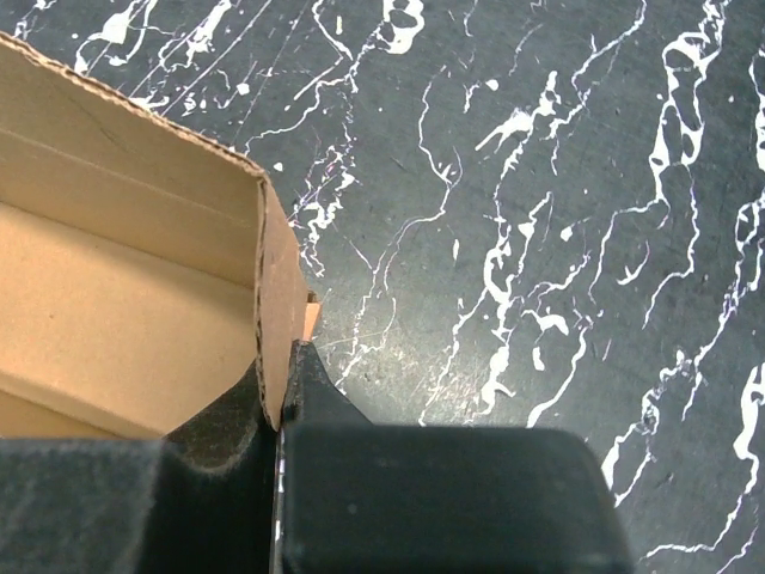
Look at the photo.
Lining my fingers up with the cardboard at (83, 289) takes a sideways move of 0.102 m left.
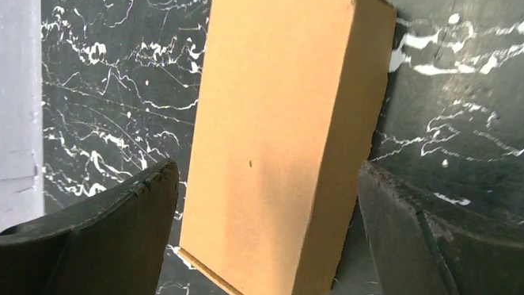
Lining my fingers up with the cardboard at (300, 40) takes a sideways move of 0.016 m right.
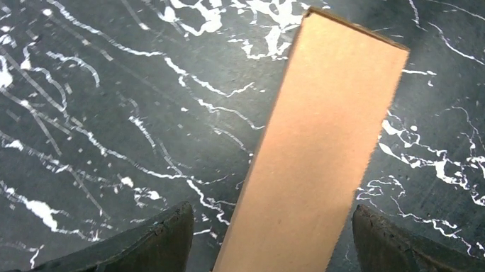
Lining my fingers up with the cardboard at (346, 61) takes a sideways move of 0.033 m right.
